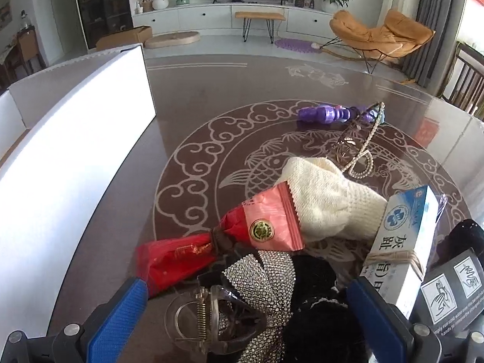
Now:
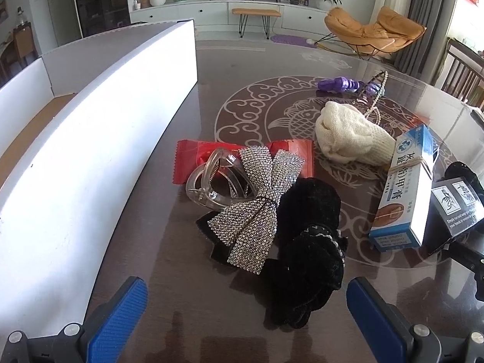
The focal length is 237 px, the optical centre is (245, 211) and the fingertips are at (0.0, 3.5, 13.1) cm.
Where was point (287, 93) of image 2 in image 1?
[257, 129]
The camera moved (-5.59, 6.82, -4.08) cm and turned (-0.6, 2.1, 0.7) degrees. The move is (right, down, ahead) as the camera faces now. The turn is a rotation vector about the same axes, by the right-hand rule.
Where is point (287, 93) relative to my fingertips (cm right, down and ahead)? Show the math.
Same point in image 1: (257, 129)
Lens distortion: too large to triangulate
Depth by eye ≈ 29.6 cm
Right of the camera ≈ 5.9 cm
Down from the camera ≈ -16.3 cm
Offset = (right, down, depth) − fingertips = (5.9, -16.3, 29.6) − (0.0, 3.5, 13.1) = (5.9, -19.8, 16.5) cm
Between the fingers? no
